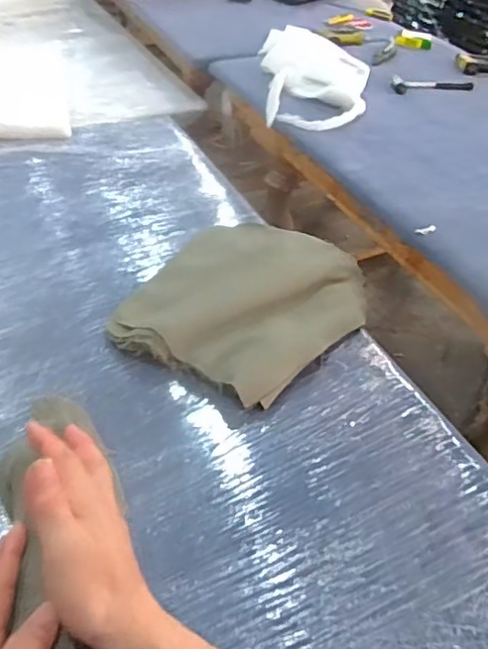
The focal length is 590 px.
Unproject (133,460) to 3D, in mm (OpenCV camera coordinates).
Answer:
(-190, 232, 1015)

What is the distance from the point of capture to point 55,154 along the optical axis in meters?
1.689

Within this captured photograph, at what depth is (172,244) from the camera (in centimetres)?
142.6

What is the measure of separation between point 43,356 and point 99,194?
0.595 metres

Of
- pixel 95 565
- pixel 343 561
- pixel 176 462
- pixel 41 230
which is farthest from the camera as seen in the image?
pixel 41 230

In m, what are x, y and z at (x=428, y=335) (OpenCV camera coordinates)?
(0.745, 0.039, 2.351)

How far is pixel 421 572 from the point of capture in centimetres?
90.2

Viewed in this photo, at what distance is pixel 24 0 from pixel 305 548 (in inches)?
97.23

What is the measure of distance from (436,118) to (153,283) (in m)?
1.109

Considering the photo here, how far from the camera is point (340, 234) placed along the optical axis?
260.2cm

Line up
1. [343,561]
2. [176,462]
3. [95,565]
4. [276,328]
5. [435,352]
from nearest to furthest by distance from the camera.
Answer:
1. [95,565]
2. [343,561]
3. [176,462]
4. [276,328]
5. [435,352]

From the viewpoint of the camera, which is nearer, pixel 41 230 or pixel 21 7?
pixel 41 230

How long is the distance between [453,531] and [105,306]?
790mm

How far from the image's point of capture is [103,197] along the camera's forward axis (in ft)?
5.143

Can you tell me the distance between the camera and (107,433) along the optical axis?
1.053 metres

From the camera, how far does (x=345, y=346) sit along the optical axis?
49.20 inches

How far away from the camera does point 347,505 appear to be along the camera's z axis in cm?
97.7

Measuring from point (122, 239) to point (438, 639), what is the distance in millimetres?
1064

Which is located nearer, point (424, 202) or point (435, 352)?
point (424, 202)

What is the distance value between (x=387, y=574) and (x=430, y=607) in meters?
0.073

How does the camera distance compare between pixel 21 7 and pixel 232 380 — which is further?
pixel 21 7

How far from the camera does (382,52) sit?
6.897 feet

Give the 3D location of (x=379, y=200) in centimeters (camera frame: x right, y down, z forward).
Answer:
(33.9, -31.2, 145.3)
